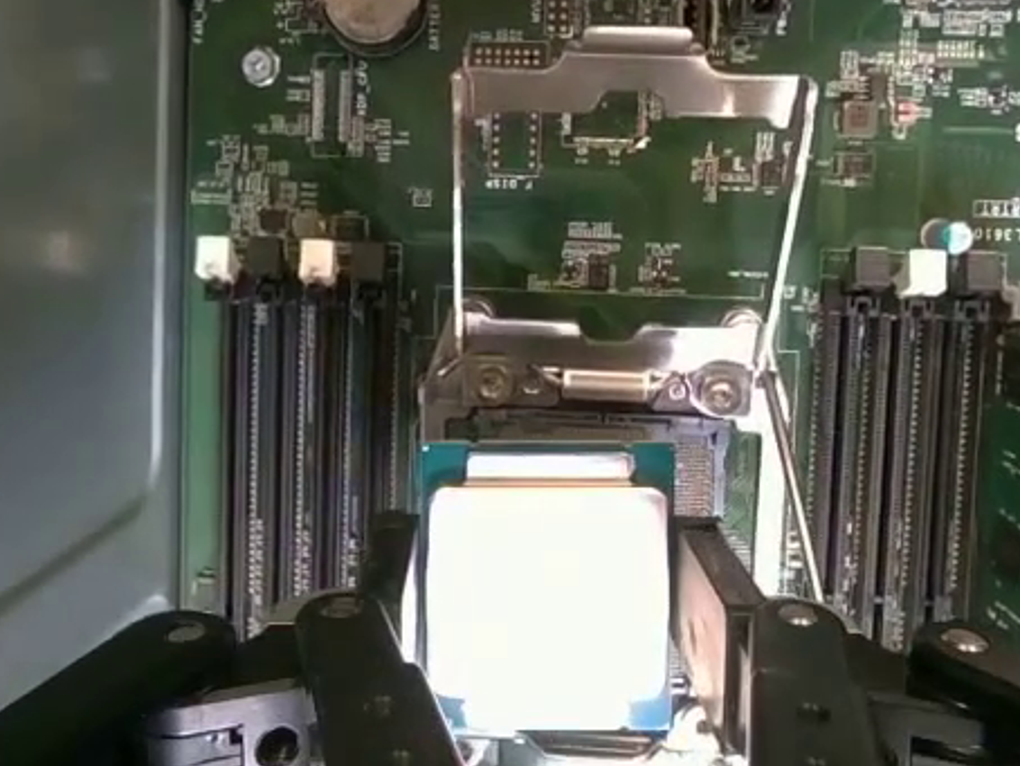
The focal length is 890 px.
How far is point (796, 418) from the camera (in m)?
0.18
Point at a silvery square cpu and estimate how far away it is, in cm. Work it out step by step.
Pixel: (544, 587)
Opposite edges: (545, 450), (545, 728)
Size in the image = 728 - 450 = 278 px
Actual size ≈ 4.7 cm
Distance = focal length · actual size / size in the image = 890 · 4.7 / 278 = 15.0 cm
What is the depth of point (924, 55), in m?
0.18
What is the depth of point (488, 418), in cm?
18.1
